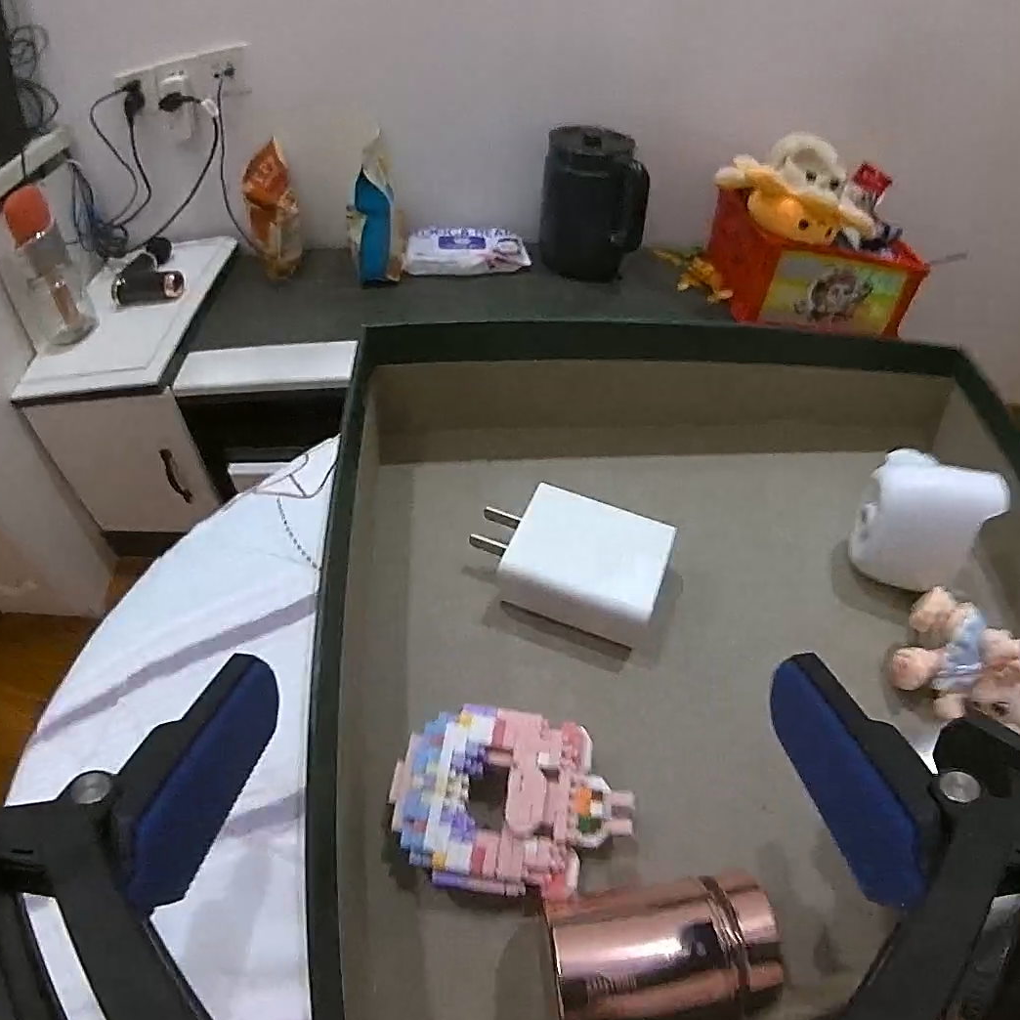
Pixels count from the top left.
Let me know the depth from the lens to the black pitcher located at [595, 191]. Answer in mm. 794 mm
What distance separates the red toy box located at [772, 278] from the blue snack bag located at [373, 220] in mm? 599 mm
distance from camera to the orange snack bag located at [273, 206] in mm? 798 mm
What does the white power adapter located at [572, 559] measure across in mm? 51 mm
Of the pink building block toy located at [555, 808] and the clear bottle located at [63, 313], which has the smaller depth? the pink building block toy
